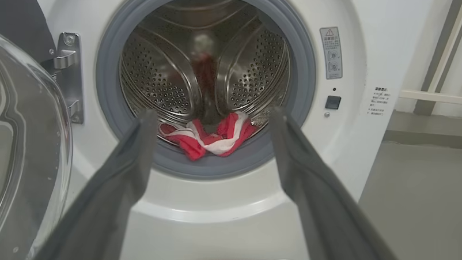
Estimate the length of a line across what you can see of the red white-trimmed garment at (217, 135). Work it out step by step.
Actual size ≈ 16.1 cm
Edge pixels: (174, 142), (255, 130)
Size in pixels = sqrt((255 - 174)^2 + (142 - 130)^2) = 82 px
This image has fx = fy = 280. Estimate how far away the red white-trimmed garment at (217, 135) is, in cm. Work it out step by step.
Depth = focal length * actual size / size in pixels = 280 * 16.1 / 82 = 55.0 cm
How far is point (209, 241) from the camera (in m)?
0.526
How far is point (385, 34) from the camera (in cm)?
40.4
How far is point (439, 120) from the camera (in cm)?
159.8
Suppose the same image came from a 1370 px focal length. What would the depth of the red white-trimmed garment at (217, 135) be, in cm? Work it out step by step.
Depth = focal length * actual size / size in pixels = 1370 * 16.1 / 82 = 269.0 cm
